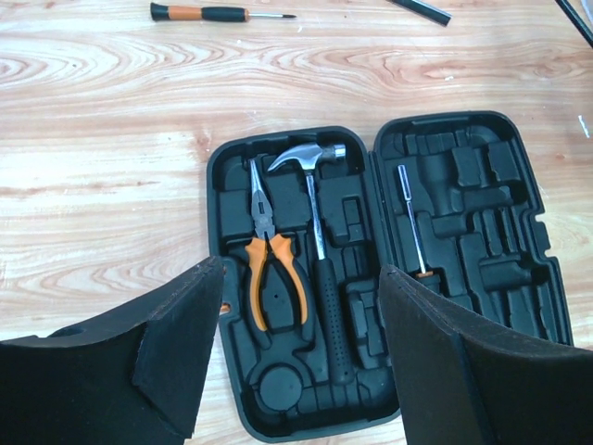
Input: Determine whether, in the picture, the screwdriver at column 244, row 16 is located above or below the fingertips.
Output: The screwdriver at column 244, row 16 appears above the fingertips in the picture.
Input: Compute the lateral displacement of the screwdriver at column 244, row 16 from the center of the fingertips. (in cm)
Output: From here, 6.4 centimeters left.
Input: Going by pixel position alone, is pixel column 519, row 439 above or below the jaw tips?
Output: In the shot, pixel column 519, row 439 is below the jaw tips.
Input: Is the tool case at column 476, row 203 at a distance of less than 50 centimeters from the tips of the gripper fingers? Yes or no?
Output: Yes
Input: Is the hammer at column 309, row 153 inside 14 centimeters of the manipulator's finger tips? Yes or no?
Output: No
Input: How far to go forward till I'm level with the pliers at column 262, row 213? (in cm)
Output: About 12.9 centimeters, forward only.
